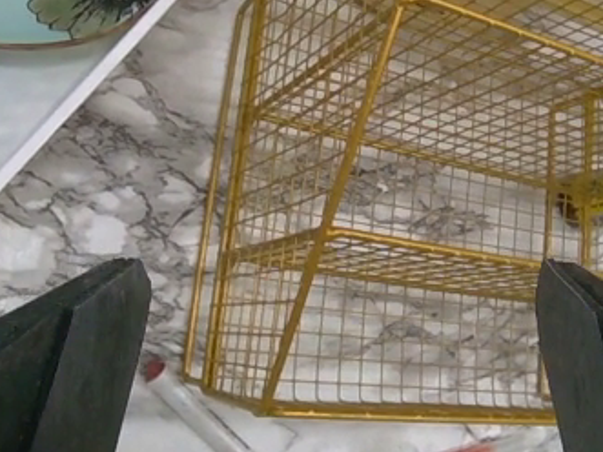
The depth at the surface at x=212, y=245 is 407 millimeters.
The estimated depth of the surface at x=201, y=283 from the camera is 401 millimeters.
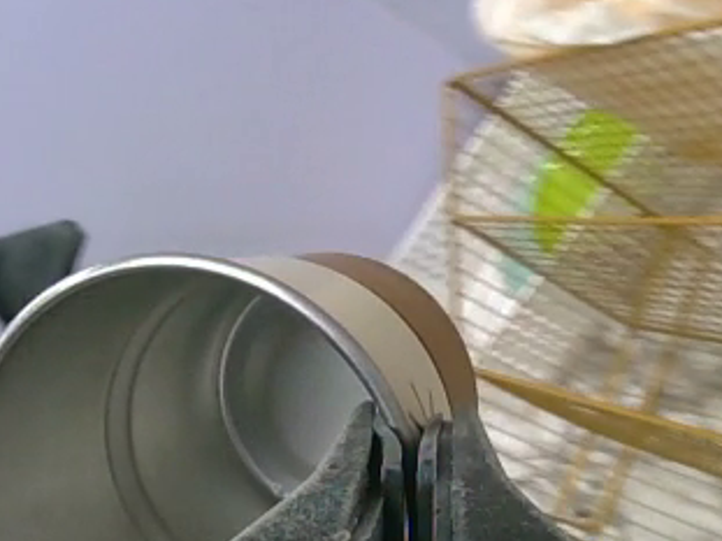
The depth at the surface at x=660, y=77 is 408 millimeters.
The estimated depth of the surface at x=535, y=388 from the camera is 494 millimeters.
